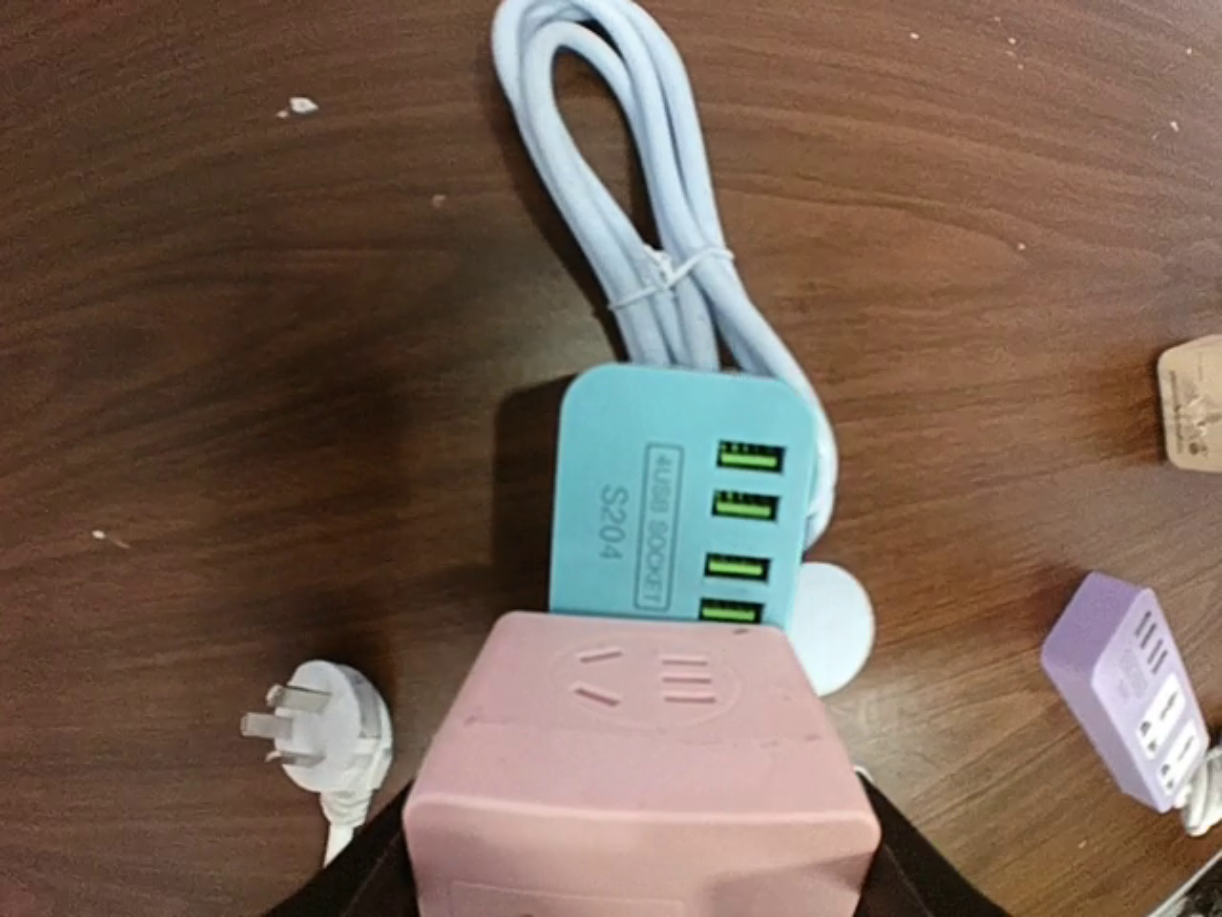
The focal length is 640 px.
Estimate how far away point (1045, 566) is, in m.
0.221
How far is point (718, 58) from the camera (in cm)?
17.6
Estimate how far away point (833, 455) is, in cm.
16.1
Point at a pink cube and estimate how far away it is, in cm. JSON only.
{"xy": [621, 768], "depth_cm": 7.5}
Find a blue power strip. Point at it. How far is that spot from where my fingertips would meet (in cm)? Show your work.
Where the fingertips would meet: pixel (634, 810), depth: about 9.3 cm
Blue power strip: pixel (684, 469), depth: about 12.0 cm
Ahead = object depth - fingertip depth = 12.0 - 9.3 = 2.7 cm
Right of the fingertips: about 1.0 cm
Down from the fingertips: about -5.4 cm
Straight-line distance = sqrt(ahead^2 + right^2 + down^2) = sqrt(2.7^2 + 1.0^2 + (-5.4)^2) = 6.1 cm
